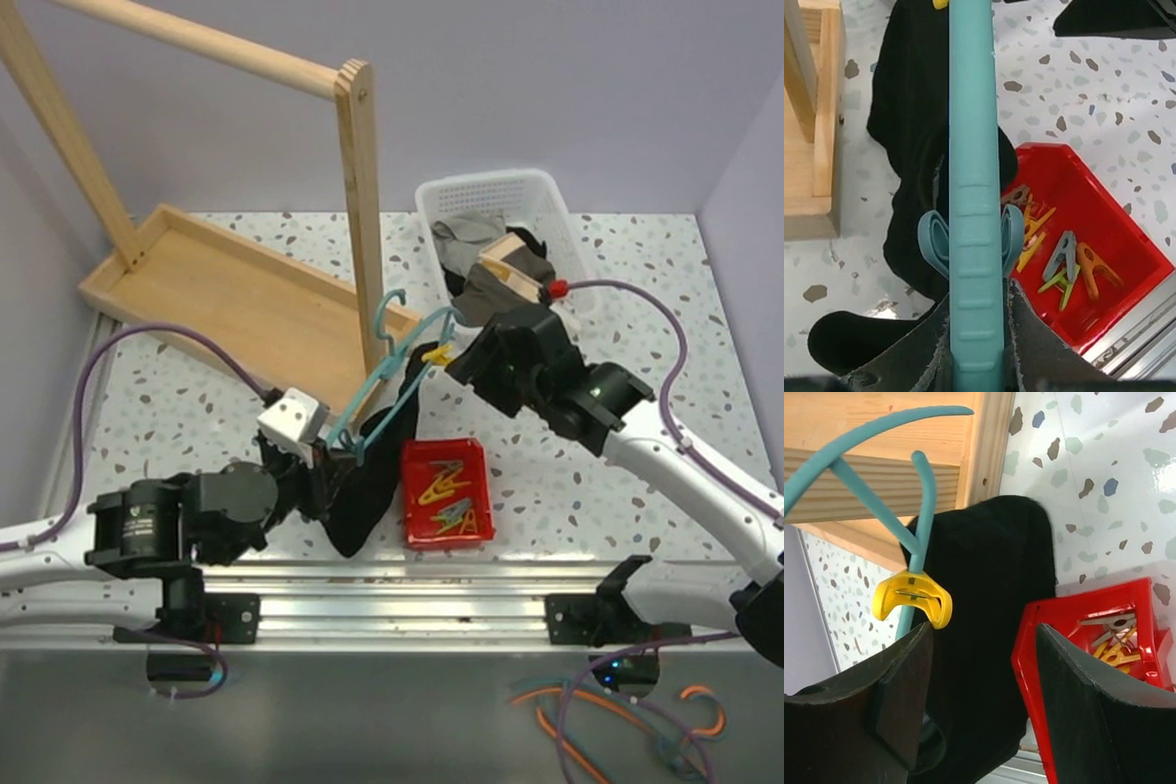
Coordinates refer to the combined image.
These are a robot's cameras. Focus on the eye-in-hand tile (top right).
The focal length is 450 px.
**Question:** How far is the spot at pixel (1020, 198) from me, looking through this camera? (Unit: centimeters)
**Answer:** 43.3 centimeters

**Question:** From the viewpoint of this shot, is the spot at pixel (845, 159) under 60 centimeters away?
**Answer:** Yes

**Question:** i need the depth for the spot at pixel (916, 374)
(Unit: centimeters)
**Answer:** 7.5 centimeters

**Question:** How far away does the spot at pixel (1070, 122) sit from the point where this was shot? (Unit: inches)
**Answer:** 19.7 inches

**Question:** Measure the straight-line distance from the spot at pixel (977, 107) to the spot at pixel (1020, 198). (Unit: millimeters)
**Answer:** 340 millimeters

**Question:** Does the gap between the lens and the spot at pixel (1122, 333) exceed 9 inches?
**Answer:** Yes

